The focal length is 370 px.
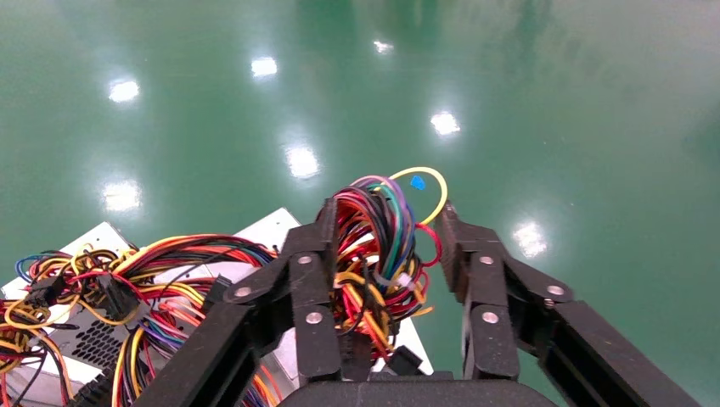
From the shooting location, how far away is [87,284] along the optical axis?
213mm

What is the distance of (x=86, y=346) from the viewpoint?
25.6 centimetres

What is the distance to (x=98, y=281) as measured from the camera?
208mm

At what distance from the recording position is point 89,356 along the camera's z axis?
0.261 metres
